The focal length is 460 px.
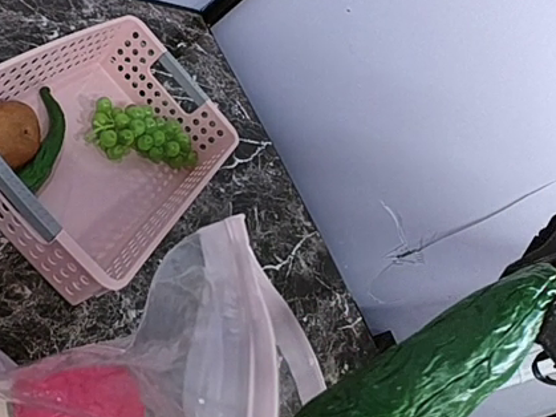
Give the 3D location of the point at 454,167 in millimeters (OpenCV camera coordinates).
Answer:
(293, -70, 718)

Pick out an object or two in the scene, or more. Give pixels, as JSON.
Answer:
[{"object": "zipper", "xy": [276, 335]}]

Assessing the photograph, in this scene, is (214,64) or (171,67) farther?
(214,64)

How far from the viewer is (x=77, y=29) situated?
1.757ft

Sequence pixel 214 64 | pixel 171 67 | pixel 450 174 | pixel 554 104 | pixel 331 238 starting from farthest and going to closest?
pixel 331 238 → pixel 214 64 → pixel 450 174 → pixel 554 104 → pixel 171 67

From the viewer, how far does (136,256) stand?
1.192 feet

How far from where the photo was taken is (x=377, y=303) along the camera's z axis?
0.82 metres

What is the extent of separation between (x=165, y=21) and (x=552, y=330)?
0.72m

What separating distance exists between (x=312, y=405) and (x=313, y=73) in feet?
2.38

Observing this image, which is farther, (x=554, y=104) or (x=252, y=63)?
(x=252, y=63)

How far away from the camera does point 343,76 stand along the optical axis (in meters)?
0.79

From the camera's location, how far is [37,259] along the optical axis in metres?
0.34

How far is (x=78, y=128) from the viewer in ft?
1.53

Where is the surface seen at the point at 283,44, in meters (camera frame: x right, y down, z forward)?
(0.011, -0.313, 0.835)

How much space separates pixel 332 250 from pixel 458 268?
0.780 feet

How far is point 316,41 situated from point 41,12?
19.04 inches

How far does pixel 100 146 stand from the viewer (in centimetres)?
47.7

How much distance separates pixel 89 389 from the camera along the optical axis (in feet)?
0.60
